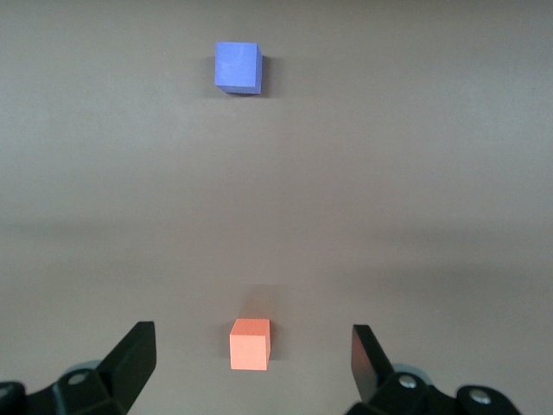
Operator check: the blue block left or right of TCP? Use a full sentence. -> In this image, the blue block sits on the gripper's left.
Would moving the gripper 44 centimetres in its pointing direction leave it still before the blue block? -> no
In the wrist cam, what up/down offset separates the end effector's pointing axis from the blue block? Use a full sentence. -> For the arm to point straight at the blue block, its up/down shift in the gripper's own frame is 23.4 centimetres up.
